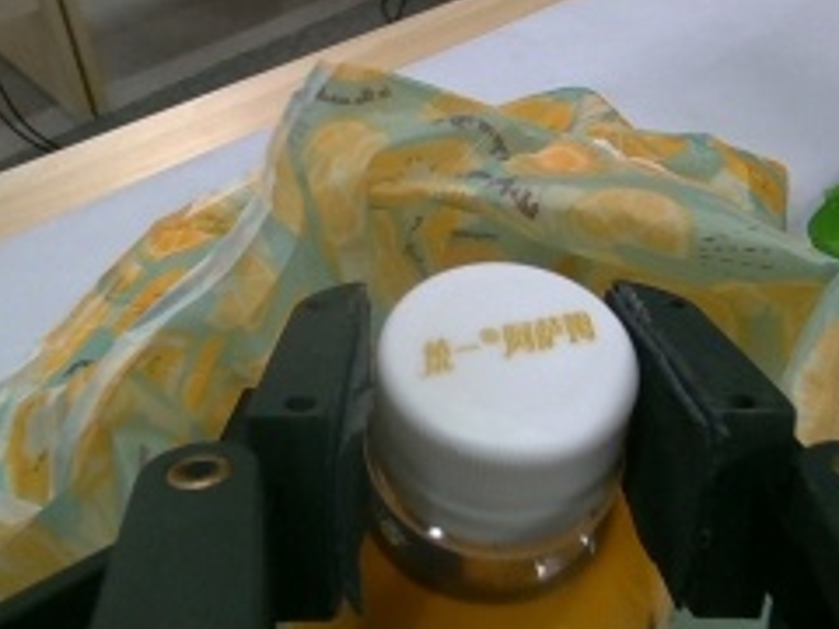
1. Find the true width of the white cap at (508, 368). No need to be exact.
3 centimeters
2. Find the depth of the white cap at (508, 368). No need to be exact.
9 centimeters
